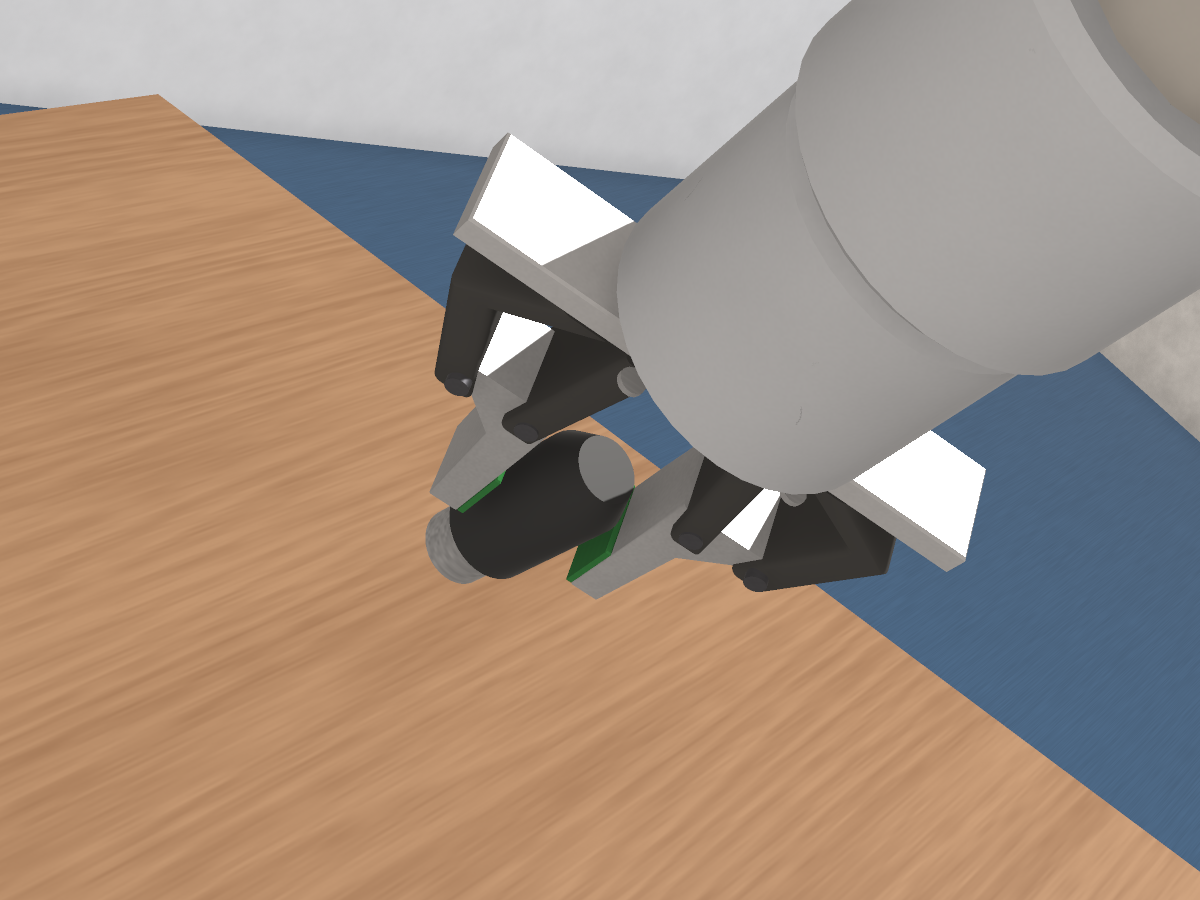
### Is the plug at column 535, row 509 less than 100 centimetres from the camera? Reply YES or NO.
YES

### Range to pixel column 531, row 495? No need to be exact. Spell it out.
forty-two centimetres

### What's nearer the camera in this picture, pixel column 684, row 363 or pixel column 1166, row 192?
pixel column 1166, row 192

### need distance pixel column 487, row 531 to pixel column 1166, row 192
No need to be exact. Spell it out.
eighteen centimetres

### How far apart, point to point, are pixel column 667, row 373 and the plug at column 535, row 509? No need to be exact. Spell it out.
seven centimetres

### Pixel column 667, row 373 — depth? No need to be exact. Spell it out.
thirty-six centimetres

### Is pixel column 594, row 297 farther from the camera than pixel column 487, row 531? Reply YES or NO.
NO

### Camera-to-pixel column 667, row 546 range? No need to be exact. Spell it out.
forty-two centimetres

